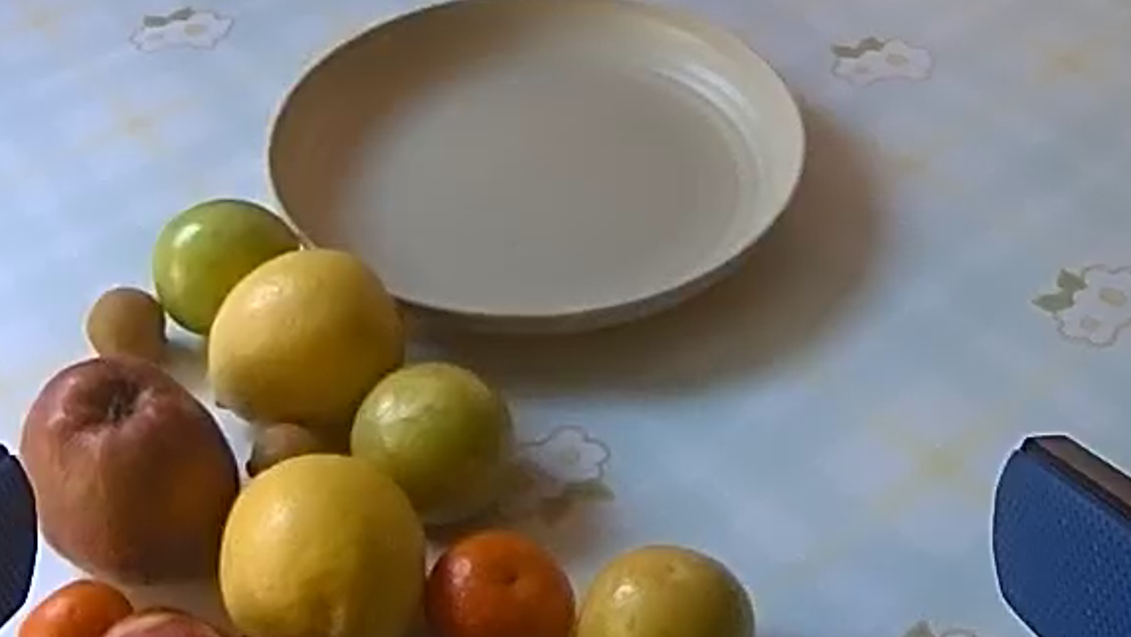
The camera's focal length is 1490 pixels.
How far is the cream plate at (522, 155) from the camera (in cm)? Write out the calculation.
Real span ≈ 19.3 cm
Edge pixels: (270, 147), (799, 174)
Apparent span = √((799 - 270)² + (174 - 147)²) = 530 px
Depth = focal length × real span / apparent span = 1490 × 19.3 / 530 = 54.3 cm
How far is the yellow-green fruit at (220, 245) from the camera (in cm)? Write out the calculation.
Real span ≈ 4.7 cm
Edge pixels: (159, 302), (262, 207)
Apparent span = √((262 - 159)² + (302 - 207)²) = 140 px
Depth = focal length × real span / apparent span = 1490 × 4.7 / 140 = 50.0 cm
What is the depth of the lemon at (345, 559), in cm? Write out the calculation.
Real span ≈ 5.3 cm
Edge pixels: (221, 539), (424, 573)
Apparent span = √((424 - 221)² + (573 - 539)²) = 206 px
Depth = focal length × real span / apparent span = 1490 × 5.3 / 206 = 38.3 cm
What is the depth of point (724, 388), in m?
0.467
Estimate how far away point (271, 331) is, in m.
0.432
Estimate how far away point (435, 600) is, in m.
0.374
